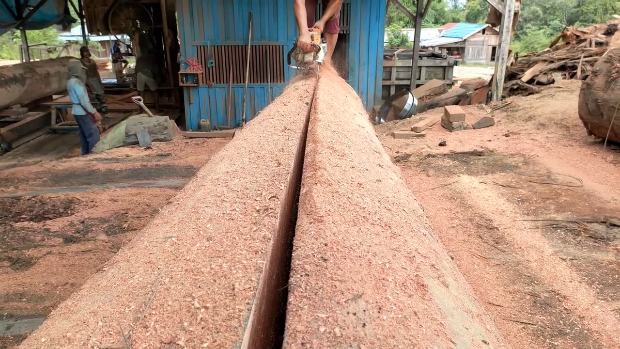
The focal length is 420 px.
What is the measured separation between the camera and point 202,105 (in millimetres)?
9359

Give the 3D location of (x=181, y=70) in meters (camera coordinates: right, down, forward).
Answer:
(-2.73, -2.23, 9.02)

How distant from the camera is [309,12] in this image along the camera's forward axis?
19.6ft

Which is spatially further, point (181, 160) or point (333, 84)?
point (181, 160)

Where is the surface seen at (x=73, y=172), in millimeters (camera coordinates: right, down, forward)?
(-3518, -25, 6289)

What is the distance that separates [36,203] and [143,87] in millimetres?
7051

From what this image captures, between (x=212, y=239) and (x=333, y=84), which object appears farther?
(x=333, y=84)

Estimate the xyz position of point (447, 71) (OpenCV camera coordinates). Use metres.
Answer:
(3.51, -2.64, 10.81)

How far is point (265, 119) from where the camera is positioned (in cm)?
336

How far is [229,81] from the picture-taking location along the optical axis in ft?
30.0

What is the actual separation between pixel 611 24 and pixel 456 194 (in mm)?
9952

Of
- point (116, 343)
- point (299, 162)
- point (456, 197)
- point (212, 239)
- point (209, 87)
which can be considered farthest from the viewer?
point (209, 87)

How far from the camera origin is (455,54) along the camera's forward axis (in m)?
29.5

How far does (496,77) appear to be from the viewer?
364 inches

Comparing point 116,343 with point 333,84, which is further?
point 333,84

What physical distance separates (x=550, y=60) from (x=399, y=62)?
383 cm

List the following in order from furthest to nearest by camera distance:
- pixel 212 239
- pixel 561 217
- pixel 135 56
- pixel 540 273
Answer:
1. pixel 135 56
2. pixel 561 217
3. pixel 540 273
4. pixel 212 239

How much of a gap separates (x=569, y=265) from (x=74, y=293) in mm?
3605

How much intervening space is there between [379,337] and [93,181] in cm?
572

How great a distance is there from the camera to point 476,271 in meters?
3.45

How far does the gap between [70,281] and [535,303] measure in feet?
11.9

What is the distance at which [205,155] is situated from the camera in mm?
7262

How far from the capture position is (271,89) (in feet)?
30.7
